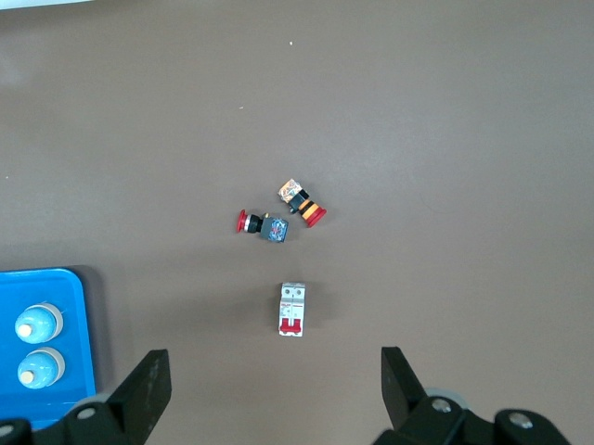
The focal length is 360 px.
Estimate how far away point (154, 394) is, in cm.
13.2
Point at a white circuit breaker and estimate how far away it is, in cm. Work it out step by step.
Location: (291, 311)
Opposite edges: (290, 336), (293, 283)
Size in pixels = √((293 − 290)² + (336 − 283)²) = 53 px
Real size ≈ 7.8 cm
Distance from the camera = focal length × real size ÷ size in pixels = 360 × 7.8 ÷ 53 = 53.0 cm
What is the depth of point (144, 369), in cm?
12.9
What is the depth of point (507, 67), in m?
0.556
